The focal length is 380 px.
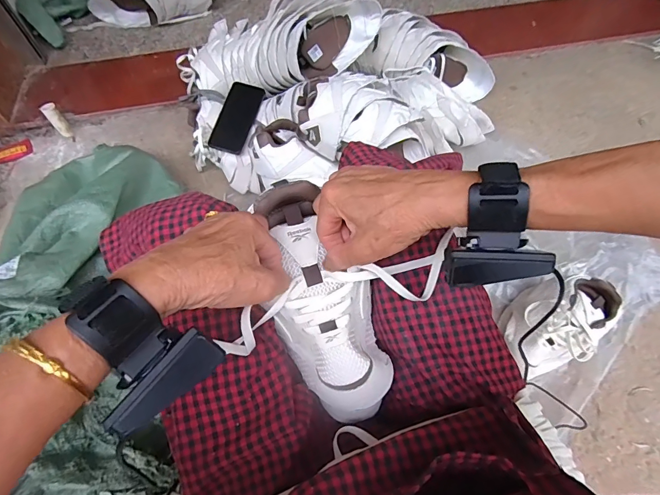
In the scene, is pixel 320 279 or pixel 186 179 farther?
pixel 186 179

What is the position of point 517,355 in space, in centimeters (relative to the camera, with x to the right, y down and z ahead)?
(34.2, 19.8, 70.0)

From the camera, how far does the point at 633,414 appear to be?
27.62 inches

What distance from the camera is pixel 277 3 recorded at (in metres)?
0.827

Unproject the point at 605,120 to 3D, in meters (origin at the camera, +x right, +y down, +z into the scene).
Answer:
(0.707, -0.325, 0.984)

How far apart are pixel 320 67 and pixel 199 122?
11.38 inches

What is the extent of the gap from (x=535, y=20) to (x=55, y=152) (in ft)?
4.291

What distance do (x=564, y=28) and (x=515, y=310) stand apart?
841 millimetres

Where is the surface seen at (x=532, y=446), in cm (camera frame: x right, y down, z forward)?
(14.4, 14.2, 27.2)

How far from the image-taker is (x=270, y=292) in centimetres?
27.6

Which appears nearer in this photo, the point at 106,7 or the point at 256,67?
the point at 256,67

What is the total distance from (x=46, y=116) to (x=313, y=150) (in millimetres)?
667

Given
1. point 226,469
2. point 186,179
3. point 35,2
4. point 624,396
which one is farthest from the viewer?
point 35,2

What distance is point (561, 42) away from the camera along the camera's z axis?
105.4cm

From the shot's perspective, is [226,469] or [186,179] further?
[186,179]

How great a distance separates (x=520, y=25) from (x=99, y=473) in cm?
132.8

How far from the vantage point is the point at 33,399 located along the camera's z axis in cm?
18.0

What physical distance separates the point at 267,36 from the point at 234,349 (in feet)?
2.327

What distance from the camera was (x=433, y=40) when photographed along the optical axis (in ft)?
2.831

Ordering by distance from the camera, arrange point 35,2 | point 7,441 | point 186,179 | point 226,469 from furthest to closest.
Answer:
point 35,2 > point 186,179 > point 226,469 > point 7,441

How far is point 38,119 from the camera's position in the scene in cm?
93.2

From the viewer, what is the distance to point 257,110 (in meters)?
0.812

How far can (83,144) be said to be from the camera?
0.926 metres
